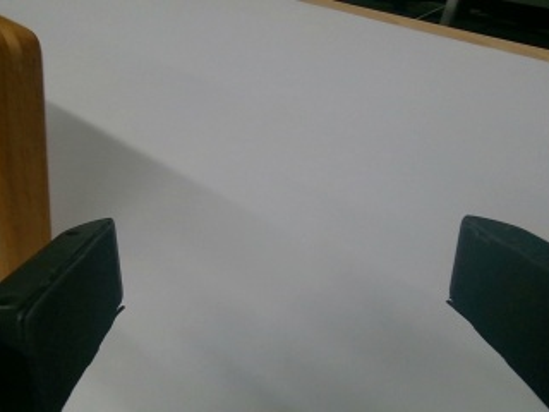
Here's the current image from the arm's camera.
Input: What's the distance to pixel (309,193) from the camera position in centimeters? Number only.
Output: 23.8
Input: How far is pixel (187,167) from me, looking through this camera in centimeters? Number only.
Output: 24.9
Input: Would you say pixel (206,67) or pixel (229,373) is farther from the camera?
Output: pixel (206,67)
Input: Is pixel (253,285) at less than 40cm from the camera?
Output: yes
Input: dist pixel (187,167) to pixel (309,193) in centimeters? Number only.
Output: 8.3
